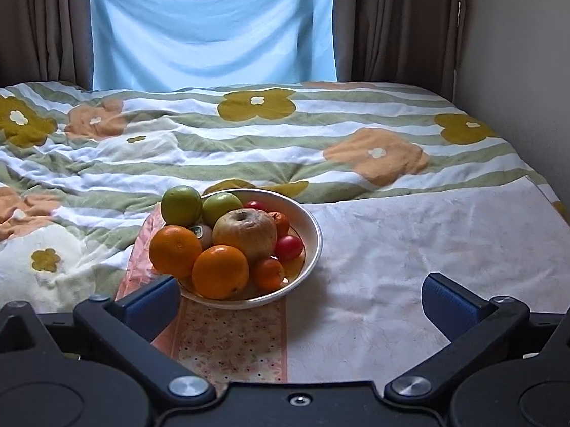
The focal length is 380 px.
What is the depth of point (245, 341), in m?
0.361
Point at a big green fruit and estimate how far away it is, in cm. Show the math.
Pixel: (219, 204)
Edge pixels: (203, 216), (234, 195)
Size in pixels = √((234 - 203)² + (216 - 195)²) = 37 px
Actual size ≈ 4.9 cm
Distance = focal length · actual size / size in pixels = 380 · 4.9 / 37 = 50.3 cm
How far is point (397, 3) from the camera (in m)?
1.452
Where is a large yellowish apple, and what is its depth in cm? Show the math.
Pixel: (247, 229)
Edge pixels: (220, 218), (274, 246)
Size in pixels = √((274 - 220)² + (246 - 218)²) = 61 px
Actual size ≈ 6.9 cm
Distance = focal length · actual size / size in pixels = 380 · 6.9 / 61 = 43.0 cm
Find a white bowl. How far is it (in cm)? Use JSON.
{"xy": [303, 223], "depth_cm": 47.9}
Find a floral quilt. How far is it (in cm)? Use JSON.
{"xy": [42, 179], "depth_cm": 90.9}
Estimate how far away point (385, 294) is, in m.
0.413
